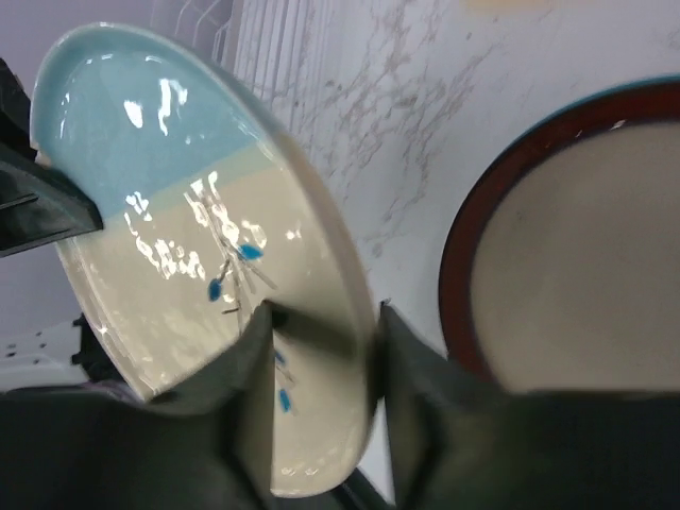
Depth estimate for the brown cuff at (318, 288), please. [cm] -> No brown cuff in this image.
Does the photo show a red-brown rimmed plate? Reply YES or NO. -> YES.
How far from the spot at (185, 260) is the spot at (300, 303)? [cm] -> ~7 cm.
